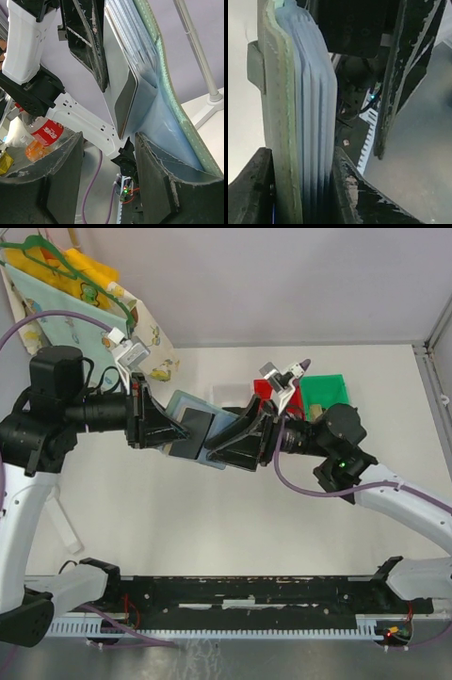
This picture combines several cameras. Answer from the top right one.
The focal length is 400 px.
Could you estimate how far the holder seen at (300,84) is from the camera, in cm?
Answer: approximately 10.2 cm
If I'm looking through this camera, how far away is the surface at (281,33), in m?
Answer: approximately 0.102 m
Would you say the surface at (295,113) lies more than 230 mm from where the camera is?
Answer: no
